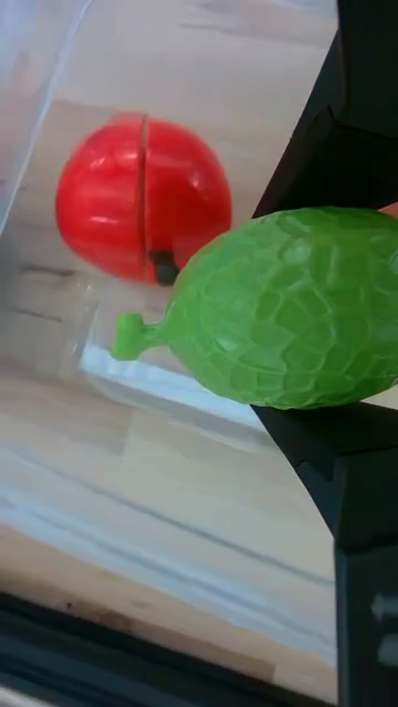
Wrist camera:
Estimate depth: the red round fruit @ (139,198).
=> 4 inches
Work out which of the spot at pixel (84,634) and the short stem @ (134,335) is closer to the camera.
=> The short stem @ (134,335)
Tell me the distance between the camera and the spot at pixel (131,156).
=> 4 inches
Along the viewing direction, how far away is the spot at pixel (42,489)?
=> 6 inches
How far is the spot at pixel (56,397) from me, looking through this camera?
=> 6 inches
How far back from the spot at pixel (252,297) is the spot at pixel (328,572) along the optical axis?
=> 3 inches
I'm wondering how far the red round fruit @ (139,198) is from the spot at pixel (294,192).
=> 2 inches
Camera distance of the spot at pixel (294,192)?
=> 3 inches
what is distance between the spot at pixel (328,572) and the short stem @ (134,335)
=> 5 inches
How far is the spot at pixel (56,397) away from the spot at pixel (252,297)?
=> 5 inches
